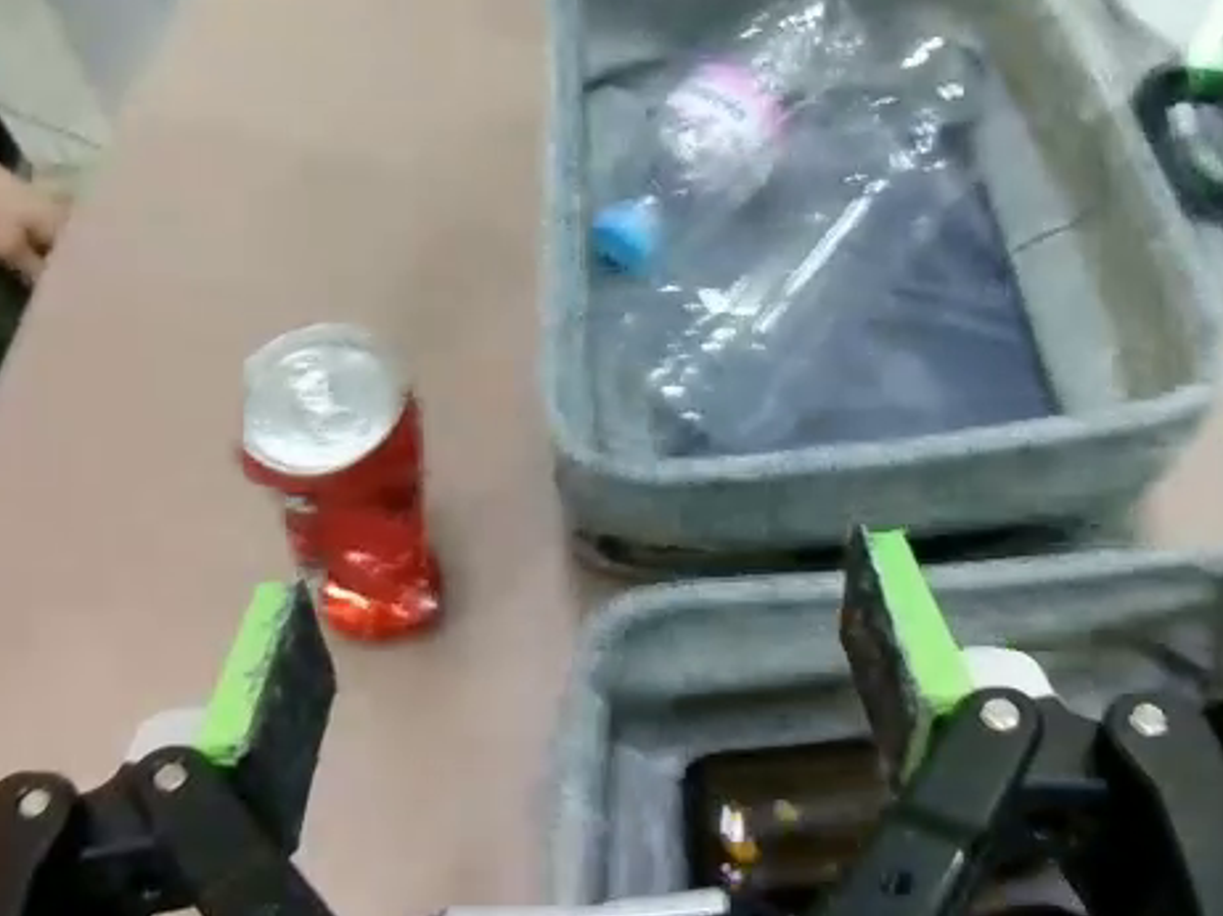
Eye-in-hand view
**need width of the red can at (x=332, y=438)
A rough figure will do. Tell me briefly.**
The breadth of the red can at (x=332, y=438) is about 0.04 meters.

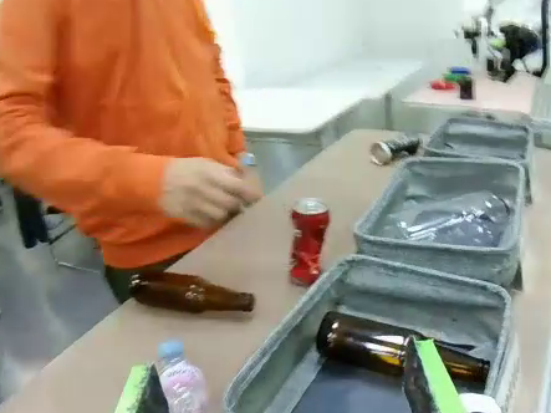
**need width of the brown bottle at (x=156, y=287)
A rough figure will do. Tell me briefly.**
The breadth of the brown bottle at (x=156, y=287) is about 0.05 meters.

